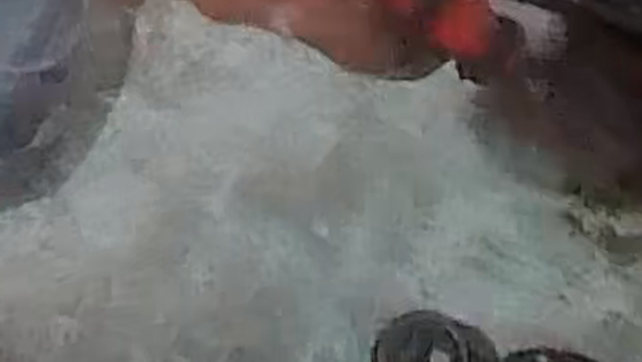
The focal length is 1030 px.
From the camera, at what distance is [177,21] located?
1.560 feet

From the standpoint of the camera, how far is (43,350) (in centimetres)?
39.1

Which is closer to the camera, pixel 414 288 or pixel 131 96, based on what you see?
pixel 414 288

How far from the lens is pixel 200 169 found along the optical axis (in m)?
0.433

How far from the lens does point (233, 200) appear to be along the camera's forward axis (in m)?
0.424

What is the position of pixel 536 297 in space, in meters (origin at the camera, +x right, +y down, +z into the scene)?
(0.082, 0.045, 0.394)

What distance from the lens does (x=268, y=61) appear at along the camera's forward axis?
1.510 feet

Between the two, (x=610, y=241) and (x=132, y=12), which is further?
(x=132, y=12)

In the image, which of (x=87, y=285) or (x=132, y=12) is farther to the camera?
(x=132, y=12)

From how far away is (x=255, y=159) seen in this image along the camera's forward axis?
434 mm

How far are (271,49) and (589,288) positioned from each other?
0.573 feet

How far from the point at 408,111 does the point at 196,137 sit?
9.1cm

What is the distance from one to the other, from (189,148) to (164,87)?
3.7cm

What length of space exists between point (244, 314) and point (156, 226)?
0.055 metres

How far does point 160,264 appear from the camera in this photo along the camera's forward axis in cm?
41.0

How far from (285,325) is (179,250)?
55 millimetres

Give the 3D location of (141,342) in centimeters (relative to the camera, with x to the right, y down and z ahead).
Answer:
(-6.6, 6.0, 39.2)

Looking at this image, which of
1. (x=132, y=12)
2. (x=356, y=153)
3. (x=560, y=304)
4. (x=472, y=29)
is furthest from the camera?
(x=132, y=12)

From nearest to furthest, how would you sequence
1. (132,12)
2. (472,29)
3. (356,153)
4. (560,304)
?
(472,29), (560,304), (356,153), (132,12)

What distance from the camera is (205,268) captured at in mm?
408

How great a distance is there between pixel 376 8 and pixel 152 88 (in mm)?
189

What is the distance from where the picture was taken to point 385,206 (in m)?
0.422

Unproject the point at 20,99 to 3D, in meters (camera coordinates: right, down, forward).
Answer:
(-0.123, -0.034, 0.431)
